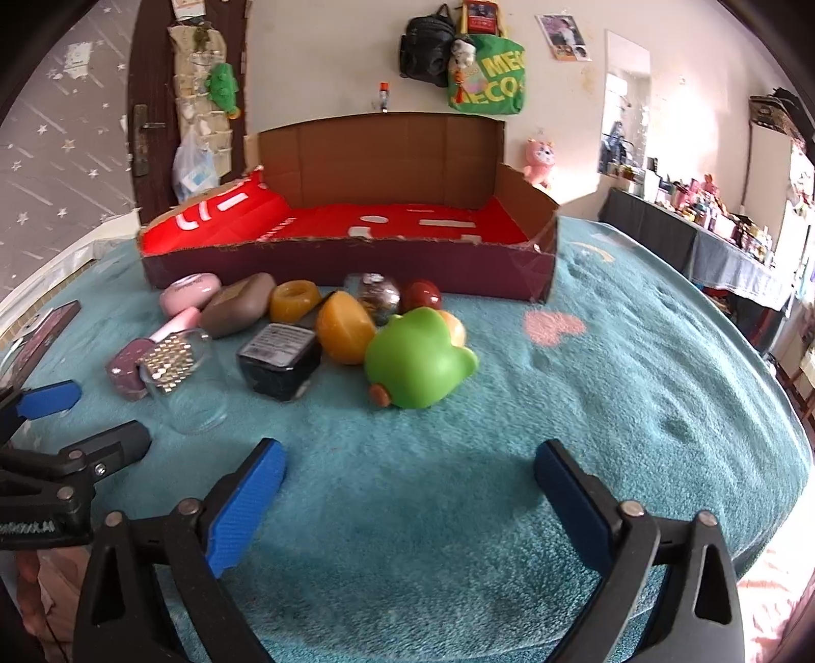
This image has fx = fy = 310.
So how far away from us is the cardboard box in this picture? Use m. Tell me briefly.

It's roughly 0.368 m from the lens.

To pick up the green toy @ x=414, y=364, how wide is it across? Use m. Tell me briefly.

Close to 0.042 m.

How far is the green toy @ x=414, y=364 from where the picture was taken? Use m. Tell me briefly.

Looks like 0.121 m.

